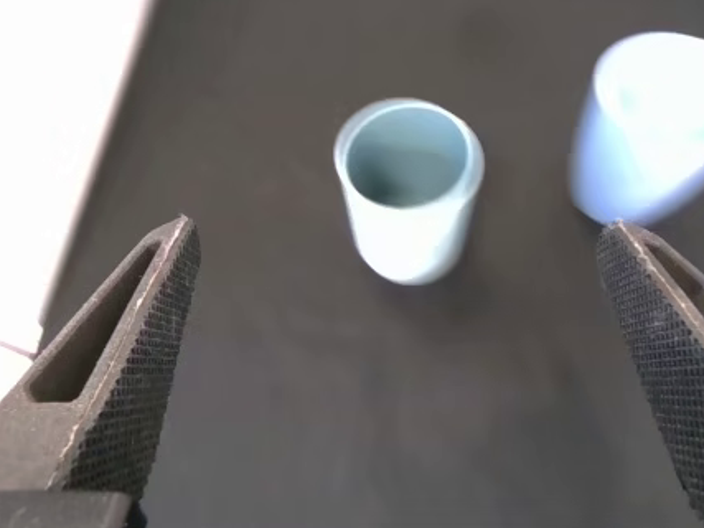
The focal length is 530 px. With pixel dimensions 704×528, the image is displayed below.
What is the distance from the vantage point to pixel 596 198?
0.332 m

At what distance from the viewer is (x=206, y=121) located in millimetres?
431

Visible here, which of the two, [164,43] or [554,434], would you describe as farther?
[164,43]

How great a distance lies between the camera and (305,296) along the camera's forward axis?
357 millimetres

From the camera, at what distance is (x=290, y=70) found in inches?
17.56

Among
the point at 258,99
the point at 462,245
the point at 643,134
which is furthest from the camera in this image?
the point at 258,99

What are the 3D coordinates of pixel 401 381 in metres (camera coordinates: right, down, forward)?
(0.030, 0.072, 0.326)

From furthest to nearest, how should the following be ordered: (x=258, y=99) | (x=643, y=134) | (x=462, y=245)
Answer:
1. (x=258, y=99)
2. (x=462, y=245)
3. (x=643, y=134)

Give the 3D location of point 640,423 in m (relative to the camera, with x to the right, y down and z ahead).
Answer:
(0.165, 0.091, 0.302)

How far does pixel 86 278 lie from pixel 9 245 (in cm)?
5.6

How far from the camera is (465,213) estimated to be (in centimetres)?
28.7

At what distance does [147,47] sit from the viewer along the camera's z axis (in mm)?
476

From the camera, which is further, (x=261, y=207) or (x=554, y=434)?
(x=261, y=207)

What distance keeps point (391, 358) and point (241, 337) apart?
99 mm

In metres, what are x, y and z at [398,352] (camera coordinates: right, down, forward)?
(0.029, 0.055, 0.334)

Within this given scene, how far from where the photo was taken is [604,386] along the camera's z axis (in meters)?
0.313

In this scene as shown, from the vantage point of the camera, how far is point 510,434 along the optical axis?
30.7 centimetres

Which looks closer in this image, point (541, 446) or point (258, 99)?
point (541, 446)

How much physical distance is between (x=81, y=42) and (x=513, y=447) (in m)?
0.433

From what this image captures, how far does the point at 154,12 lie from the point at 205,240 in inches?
10.16

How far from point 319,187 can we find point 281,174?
0.106 ft

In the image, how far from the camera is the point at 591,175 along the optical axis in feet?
1.053

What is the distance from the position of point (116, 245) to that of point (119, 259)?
0.52 inches
